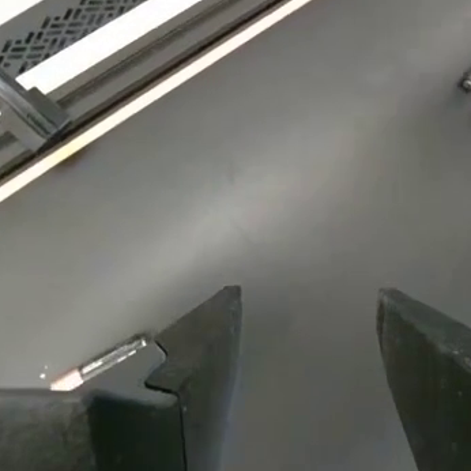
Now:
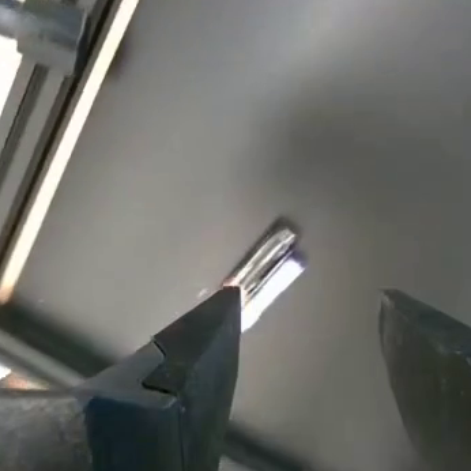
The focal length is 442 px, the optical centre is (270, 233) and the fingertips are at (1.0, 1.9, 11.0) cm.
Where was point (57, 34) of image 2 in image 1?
[39, 122]
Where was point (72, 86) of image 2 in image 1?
[24, 159]
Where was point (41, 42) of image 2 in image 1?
[23, 121]
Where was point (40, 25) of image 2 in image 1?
[29, 110]
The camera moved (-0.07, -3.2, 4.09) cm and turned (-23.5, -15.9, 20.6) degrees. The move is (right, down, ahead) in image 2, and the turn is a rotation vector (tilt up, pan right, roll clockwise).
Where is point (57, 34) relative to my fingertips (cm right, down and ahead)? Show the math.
Same point in image 1: (39, 122)
Lens distortion: small
With the camera's turn undone = (39, 122) rotated by (23.5, 15.9, -20.6) degrees = (97, 5)
Disparity in x = 97 - 57 = 40 px
Pixels from centre = 97 - 270 = -173 px
Depth = (focal length * move right - pixels from centre * move ahead) / disparity = (442 * (-0.07) - (-173) * 4.09) / 40 = (-30.94 - (-707.57)) / 40 = 676.63 / 40 = 16.9 cm
Right of the camera = (x - centre x) * depth / focal length = (57 - 270) * 16.9 / 442 = -8.1 cm
Down from the camera = (y - centre y) * depth / focal length = (34 - 233) * 16.9 / 442 = -7.6 cm
Offset = (right, down, depth) - fingertips = (-8.1, -7.6, 16.9) - (1.0, 1.9, 11.0) = (-9.1, -9.5, 5.9) cm
Is that point where the fingertips would close? no
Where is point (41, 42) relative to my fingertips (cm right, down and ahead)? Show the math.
Same point in image 1: (23, 121)
Lens distortion: small
With the camera's turn undone = (23, 121) rotated by (23.5, 15.9, -20.6) degrees = (84, 11)
Disparity in x = 84 - 41 = 43 px
Pixels from centre = 84 - 270 = -186 px
Depth = (focal length * move right - pixels from centre * move ahead) / disparity = (442 * (-0.07) - (-186) * 4.09) / 43 = (-30.94 - (-760.74)) / 43 = 729.8 / 43 = 17.0 cm
Right of the camera = (x - centre x) * depth / focal length = (41 - 270) * 17.0 / 442 = -8.8 cm
Down from the camera = (y - centre y) * depth / focal length = (42 - 233) * 17.0 / 442 = -7.3 cm
Offset = (right, down, depth) - fingertips = (-8.8, -7.3, 17.0) - (1.0, 1.9, 11.0) = (-9.8, -9.2, 6.0) cm
Is that point where the fingertips would close? no
